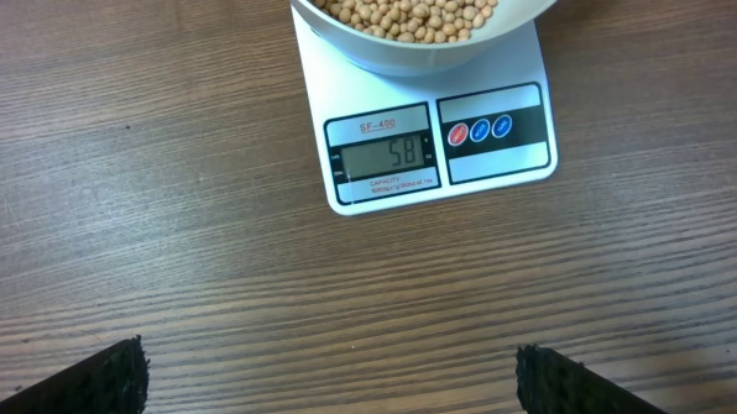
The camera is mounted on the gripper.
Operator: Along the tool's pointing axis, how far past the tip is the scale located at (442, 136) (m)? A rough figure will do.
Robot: Roughly 0.18 m.
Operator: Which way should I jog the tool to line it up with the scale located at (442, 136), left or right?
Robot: I'd say right.
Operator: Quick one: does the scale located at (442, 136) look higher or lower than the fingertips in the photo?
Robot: In the photo, the scale located at (442, 136) appears higher than the fingertips.
